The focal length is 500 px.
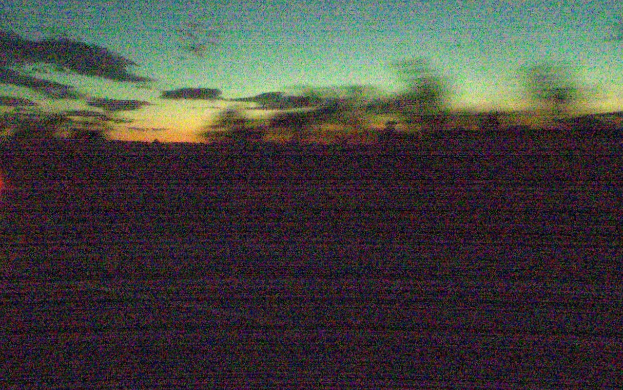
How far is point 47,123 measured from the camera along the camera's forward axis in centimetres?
2733

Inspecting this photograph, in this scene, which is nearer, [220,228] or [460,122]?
[220,228]

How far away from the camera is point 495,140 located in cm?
1634

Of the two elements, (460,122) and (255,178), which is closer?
(460,122)

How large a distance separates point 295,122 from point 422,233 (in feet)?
30.1

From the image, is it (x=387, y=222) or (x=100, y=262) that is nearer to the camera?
(x=100, y=262)

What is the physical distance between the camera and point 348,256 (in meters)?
8.59

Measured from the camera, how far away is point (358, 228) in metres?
12.5

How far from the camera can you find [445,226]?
11861 millimetres

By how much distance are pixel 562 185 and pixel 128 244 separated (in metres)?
12.2

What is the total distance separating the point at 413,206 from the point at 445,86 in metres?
6.22

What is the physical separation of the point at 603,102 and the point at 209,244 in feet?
39.6

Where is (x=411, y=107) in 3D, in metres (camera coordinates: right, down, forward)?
(3.43, -2.91, 17.52)

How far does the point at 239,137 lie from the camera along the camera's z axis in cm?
2023

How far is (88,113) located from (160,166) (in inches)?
227

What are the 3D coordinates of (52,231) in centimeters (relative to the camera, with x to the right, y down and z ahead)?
(-593, 82, 1116)

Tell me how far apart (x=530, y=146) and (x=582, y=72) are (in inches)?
99.2

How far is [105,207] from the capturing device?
17496 millimetres

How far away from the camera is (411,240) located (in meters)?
10.6

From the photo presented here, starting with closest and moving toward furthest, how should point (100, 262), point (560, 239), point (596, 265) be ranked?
1. point (100, 262)
2. point (596, 265)
3. point (560, 239)

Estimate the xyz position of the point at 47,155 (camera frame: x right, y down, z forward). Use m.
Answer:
(-14.72, -2.09, 27.00)

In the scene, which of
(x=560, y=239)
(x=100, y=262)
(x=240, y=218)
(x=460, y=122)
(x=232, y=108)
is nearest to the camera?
(x=100, y=262)

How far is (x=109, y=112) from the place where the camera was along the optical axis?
84.5ft
